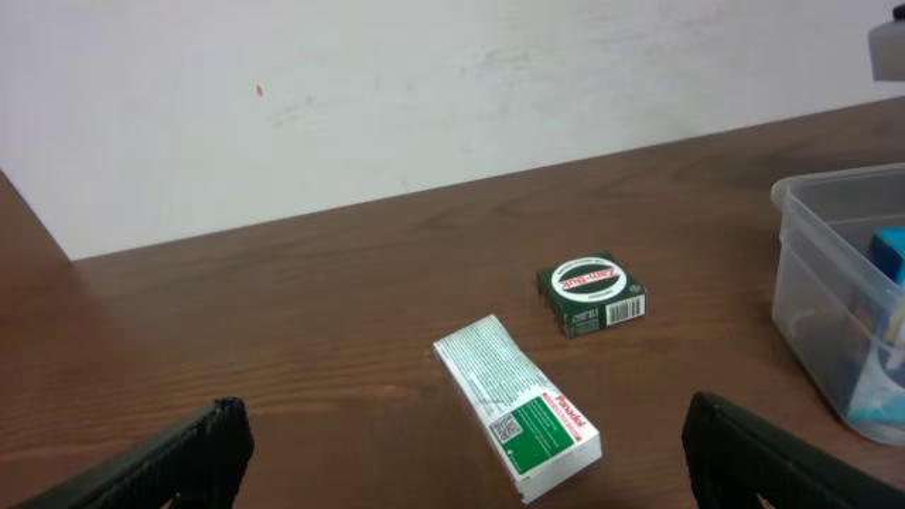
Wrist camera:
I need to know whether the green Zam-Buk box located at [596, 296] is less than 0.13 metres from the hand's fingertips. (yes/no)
No

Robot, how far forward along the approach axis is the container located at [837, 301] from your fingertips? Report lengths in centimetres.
Around 12.8 centimetres

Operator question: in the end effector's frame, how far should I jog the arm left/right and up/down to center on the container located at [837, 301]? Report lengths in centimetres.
Right: 19.6 centimetres, down: 5.1 centimetres

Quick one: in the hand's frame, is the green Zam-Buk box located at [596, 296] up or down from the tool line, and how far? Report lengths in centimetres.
Down: 10.2 centimetres

